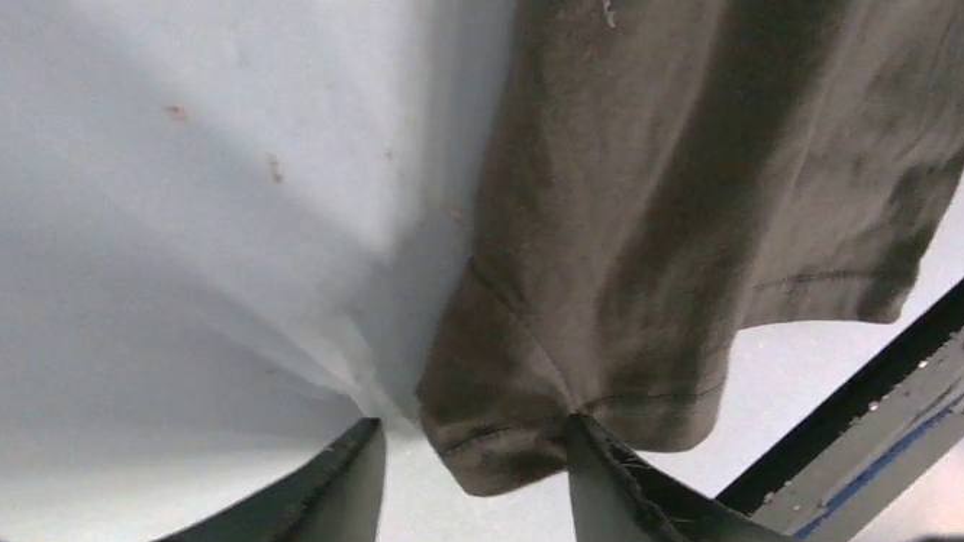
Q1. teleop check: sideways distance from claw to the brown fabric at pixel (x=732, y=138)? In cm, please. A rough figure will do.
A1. right: 6 centimeters

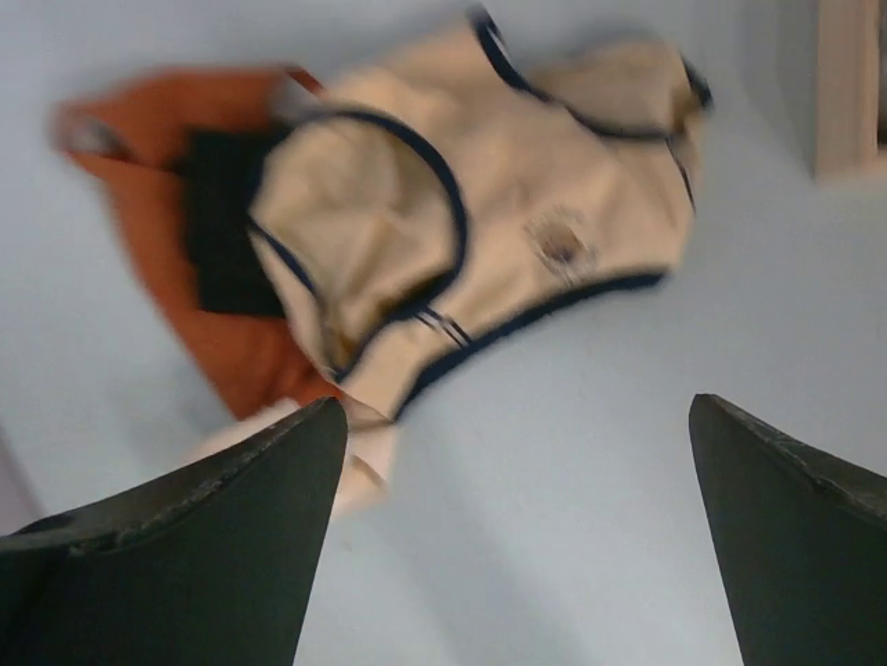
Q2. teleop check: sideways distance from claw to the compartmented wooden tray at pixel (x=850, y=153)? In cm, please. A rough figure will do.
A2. right: 17 centimeters

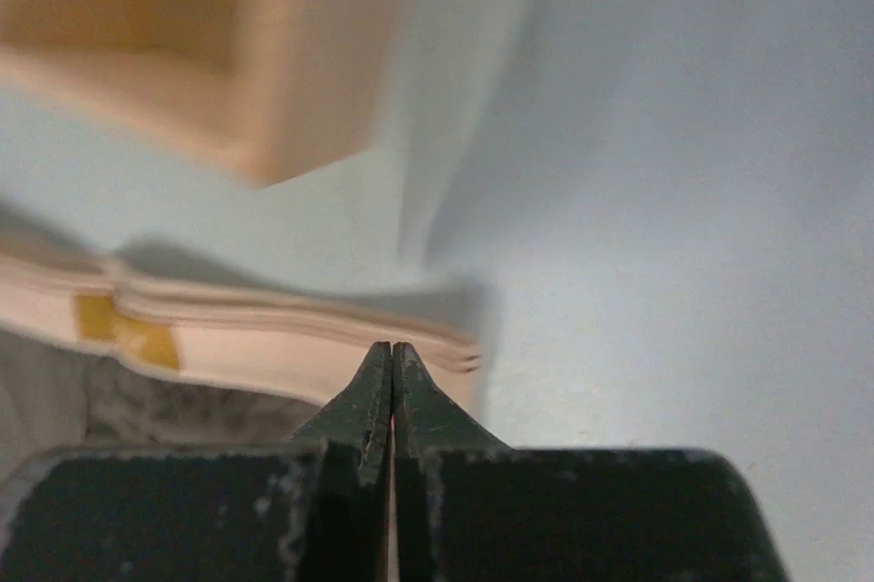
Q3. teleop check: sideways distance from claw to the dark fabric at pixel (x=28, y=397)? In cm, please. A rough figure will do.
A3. left: 20 centimeters

